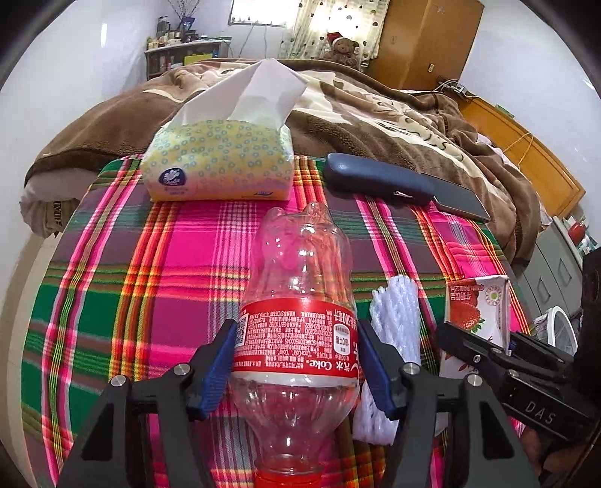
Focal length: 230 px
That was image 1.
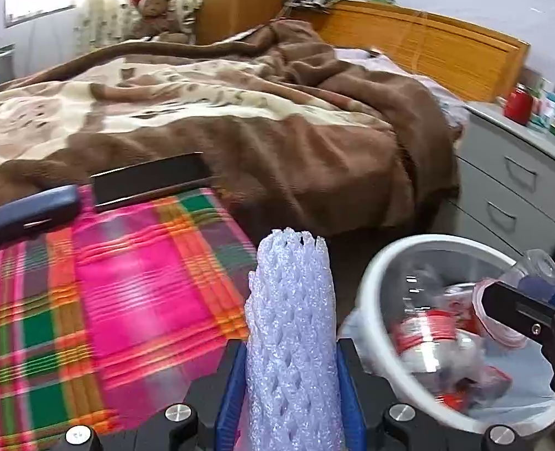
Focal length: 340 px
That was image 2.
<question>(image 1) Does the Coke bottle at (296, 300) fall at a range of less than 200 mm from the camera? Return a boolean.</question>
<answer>true</answer>
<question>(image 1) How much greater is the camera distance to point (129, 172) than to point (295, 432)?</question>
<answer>128 mm</answer>
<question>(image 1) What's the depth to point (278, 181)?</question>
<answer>187 mm</answer>
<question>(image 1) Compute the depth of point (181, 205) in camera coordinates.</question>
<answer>188 mm</answer>
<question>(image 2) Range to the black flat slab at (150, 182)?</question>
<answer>392 mm</answer>
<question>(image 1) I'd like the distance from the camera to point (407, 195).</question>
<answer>242 mm</answer>
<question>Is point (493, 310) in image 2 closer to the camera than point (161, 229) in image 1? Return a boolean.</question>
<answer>true</answer>
